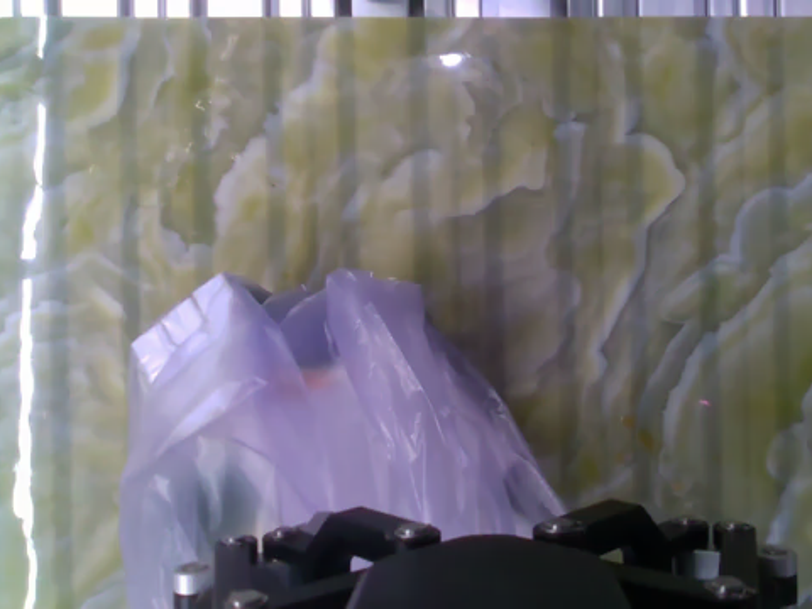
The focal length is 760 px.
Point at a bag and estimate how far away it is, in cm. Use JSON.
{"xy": [313, 408], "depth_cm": 32.7}
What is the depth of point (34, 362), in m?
0.42
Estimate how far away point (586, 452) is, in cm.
42.8
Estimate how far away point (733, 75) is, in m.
0.43
